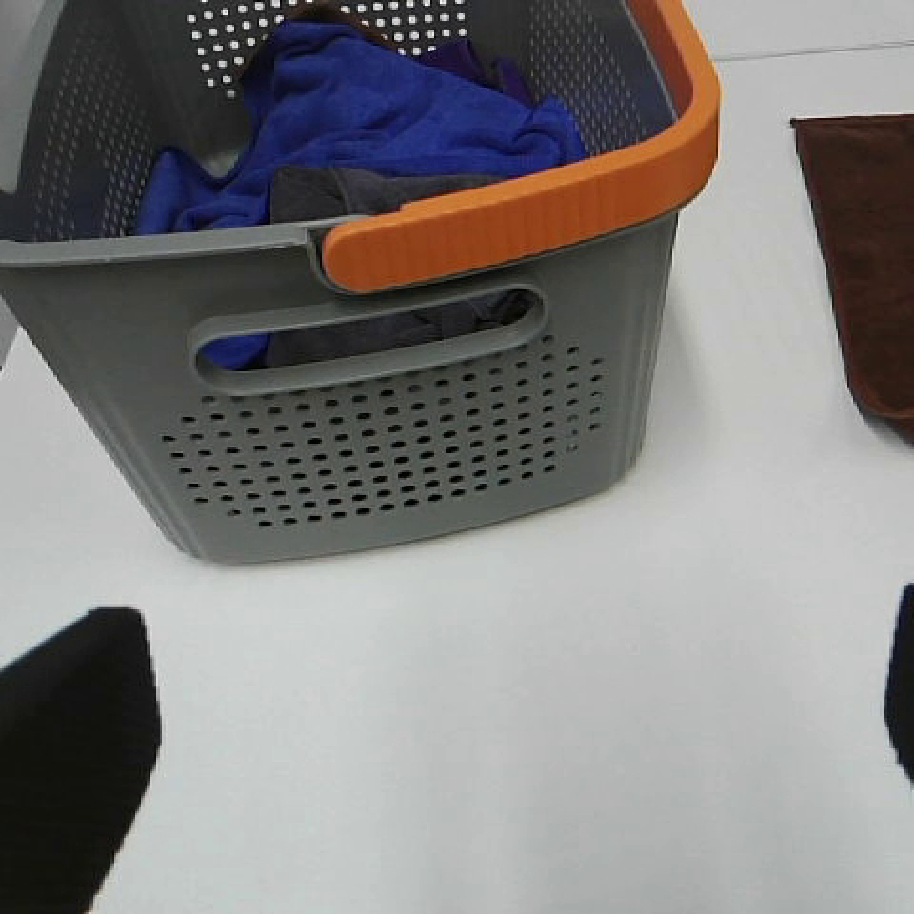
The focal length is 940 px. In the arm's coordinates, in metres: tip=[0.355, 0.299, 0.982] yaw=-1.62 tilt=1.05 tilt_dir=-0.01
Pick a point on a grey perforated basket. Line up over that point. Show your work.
Grey perforated basket: at (511, 419)
Going straight down, the gripper lands: below the image
Gap right in the image ≈ -0.009 m
Gap up in the image ≈ 0.185 m
Image right, in the arm's axes = (cos(yaw), sin(yaw)) = (cos(-1.62), sin(-1.62)) = (-0.049, -0.999)
Image up, in the arm's axes = (-sin(yaw), cos(yaw)) = (0.999, -0.049)
Move = gap right × image right + gap up × image up = -0.009 × (-0.049, -0.999) + 0.185 × (0.999, -0.049) = (0.185, 0.000) m
Target = tip + move = (0.355, 0.299) + (0.185, 0.000) = (0.540, 0.299) m
Length of the move = √(0.185² + 0.000²) = 0.185 m
Lined up before moving (within 0.02 m)? 0.185 ≥ 0.02, so no
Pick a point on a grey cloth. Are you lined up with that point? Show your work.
Grey cloth: at (303, 195)
Going straight down, the gripper lands: below the image
Gap right in the image ≈ -0.119 m
Gap up in the image ≈ 0.353 m
Image right, in the arm's axes = (cos(yaw), sin(yaw)) = (cos(-1.62), sin(-1.62)) = (-0.049, -0.999)
Image up, in the arm's axes = (-sin(yaw), cos(yaw)) = (0.999, -0.049)
Move = gap right × image right + gap up × image up = -0.119 × (-0.049, -0.999) + 0.353 × (0.999, -0.049) = (0.358, 0.102) m
Target = tip + move = (0.355, 0.299) + (0.358, 0.102) = (0.713, 0.401) m
Length of the move = √(0.358² + 0.102²) = 0.372 m
Lined up (within 0.02 m)? 0.372 ≥ 0.02, so no
